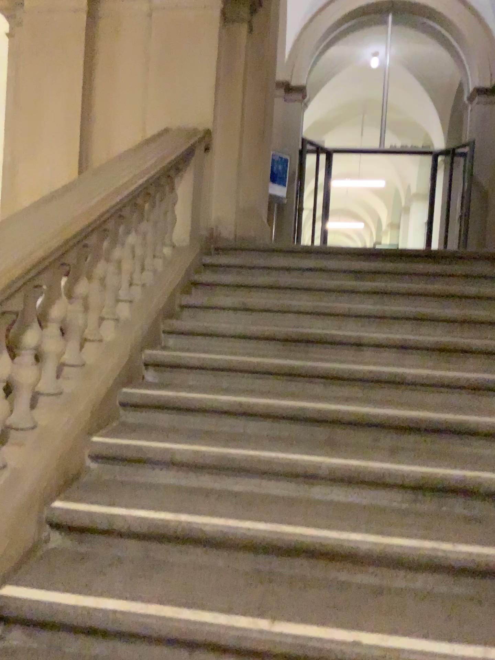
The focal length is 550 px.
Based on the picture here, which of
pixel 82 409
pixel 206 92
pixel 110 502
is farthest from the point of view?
pixel 206 92

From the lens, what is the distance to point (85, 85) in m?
4.44

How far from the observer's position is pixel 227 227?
14.6 feet

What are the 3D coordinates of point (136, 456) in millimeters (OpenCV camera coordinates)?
(-459, 527, 2240)

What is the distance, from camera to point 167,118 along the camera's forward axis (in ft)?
14.1

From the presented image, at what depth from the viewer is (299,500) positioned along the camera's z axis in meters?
2.10

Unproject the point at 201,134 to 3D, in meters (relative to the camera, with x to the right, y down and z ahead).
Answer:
(-0.35, -1.45, 4.07)

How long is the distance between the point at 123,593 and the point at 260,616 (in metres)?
0.42

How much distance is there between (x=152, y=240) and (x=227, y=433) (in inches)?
56.6

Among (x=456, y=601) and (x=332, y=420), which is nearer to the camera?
(x=456, y=601)

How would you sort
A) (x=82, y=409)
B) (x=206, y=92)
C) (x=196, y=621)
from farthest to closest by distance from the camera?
(x=206, y=92), (x=82, y=409), (x=196, y=621)

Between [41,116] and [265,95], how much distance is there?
5.99ft

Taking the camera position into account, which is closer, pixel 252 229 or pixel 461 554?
pixel 461 554

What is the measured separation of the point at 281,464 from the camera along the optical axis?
217 cm

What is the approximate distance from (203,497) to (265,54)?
3841 mm

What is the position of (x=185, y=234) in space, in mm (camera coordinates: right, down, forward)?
(-452, -671, 3920)

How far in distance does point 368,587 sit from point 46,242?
1.61m

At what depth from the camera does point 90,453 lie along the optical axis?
7.45 ft

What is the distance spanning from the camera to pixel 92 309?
2.61m

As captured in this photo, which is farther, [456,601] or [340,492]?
[340,492]

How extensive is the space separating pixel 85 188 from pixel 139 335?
0.79 metres

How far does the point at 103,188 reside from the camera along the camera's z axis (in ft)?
8.66

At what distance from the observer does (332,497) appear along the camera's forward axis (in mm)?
2100
